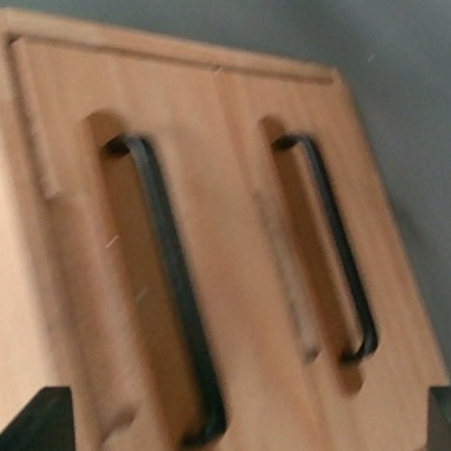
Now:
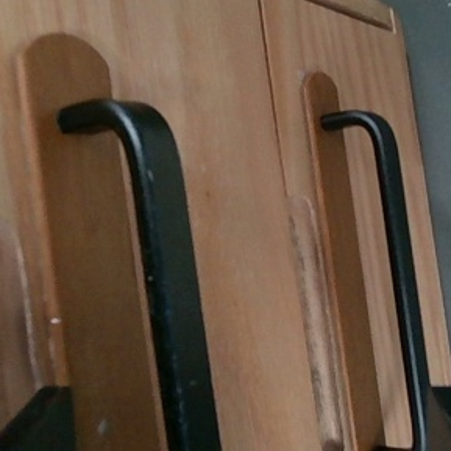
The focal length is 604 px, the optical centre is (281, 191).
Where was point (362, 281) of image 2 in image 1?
[322, 246]
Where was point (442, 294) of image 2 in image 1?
[410, 264]
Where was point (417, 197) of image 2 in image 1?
[374, 195]
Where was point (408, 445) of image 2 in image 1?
[379, 361]
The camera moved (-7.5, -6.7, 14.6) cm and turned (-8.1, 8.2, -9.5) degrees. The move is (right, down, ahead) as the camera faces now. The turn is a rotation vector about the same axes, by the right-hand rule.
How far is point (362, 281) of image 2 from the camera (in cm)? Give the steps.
In image 1: (322, 246)
Lens distortion: small
With the camera's turn undone = (322, 246) rotated by (8.1, -8.2, 9.5) degrees = (233, 160)
Shift in x = 233 − 362 = -129 px
Pixels from centre = 233 − 281 = -48 px
Depth = (focal length × move right − pixels from centre × move ahead) ÷ shift = (604 × (-7.5) − (-48) × 14.6) ÷ (-129) = (-4530 − (-700.8)) ÷ (-129) = -3829.2 ÷ (-129) = 29.7 cm
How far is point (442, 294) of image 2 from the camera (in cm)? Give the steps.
In image 1: (410, 264)
Lens distortion: small
With the camera's turn undone = (410, 264) rotated by (8.1, -8.2, 9.5) degrees = (315, 191)
Shift in x = 315 − 442 = -127 px
Pixels from centre = 315 − 281 = 34 px
Depth = (focal length × move right − pixels from centre × move ahead) ÷ shift = (604 × (-7.5) − 34 × 14.6) ÷ (-127) = (-4530 − 496.4) ÷ (-127) = -5026.4 ÷ (-127) = 39.6 cm
